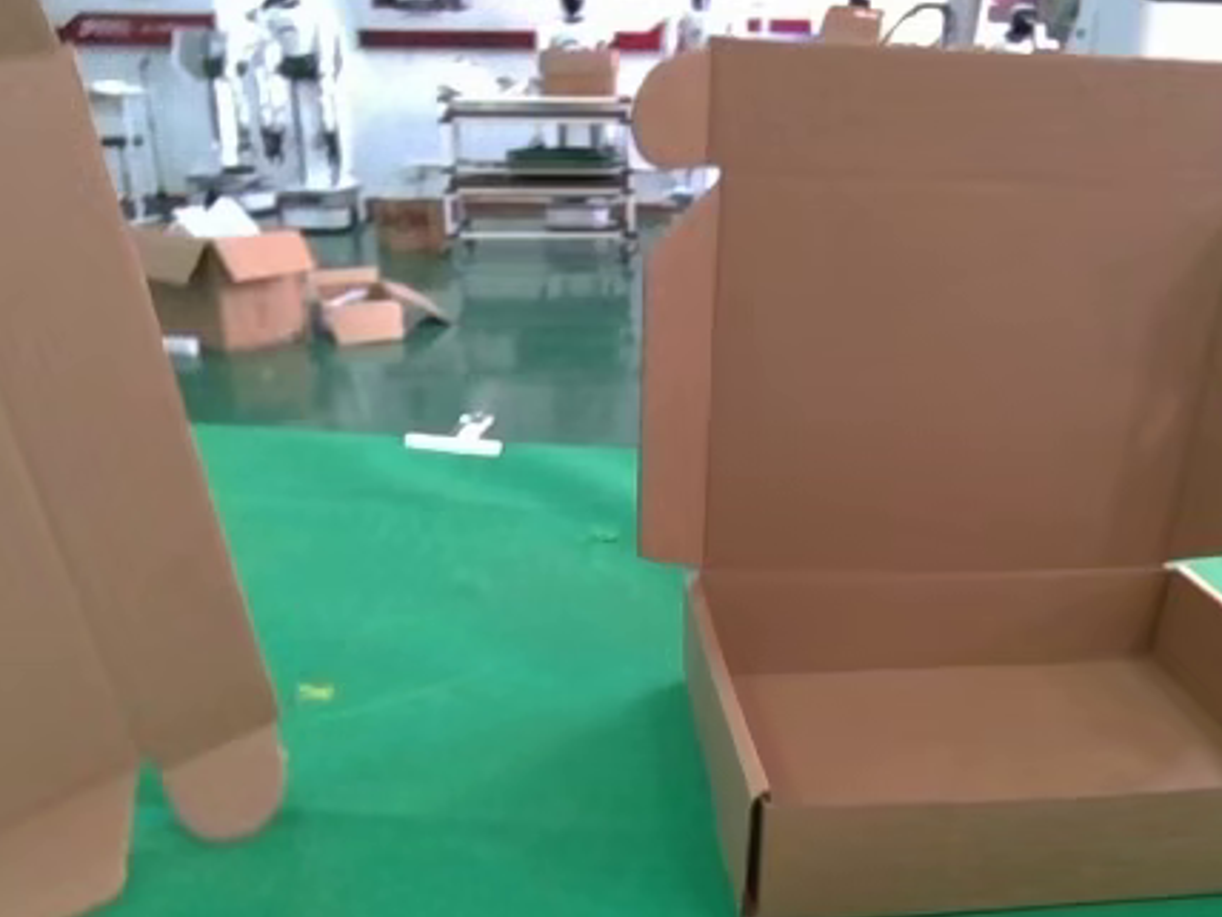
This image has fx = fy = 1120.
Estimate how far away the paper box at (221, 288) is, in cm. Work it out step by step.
True size ≈ 30.0 cm
Opposite edges: (220, 350), (223, 238)
Size in the image = √((223 − 220)² + (350 − 238)²) = 112 px
Distance = focal length × true size ÷ size in the image = 1120 × 30.0 ÷ 112 = 300.0 cm
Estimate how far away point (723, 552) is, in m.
0.482
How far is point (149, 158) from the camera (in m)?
4.762
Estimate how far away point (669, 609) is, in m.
0.583
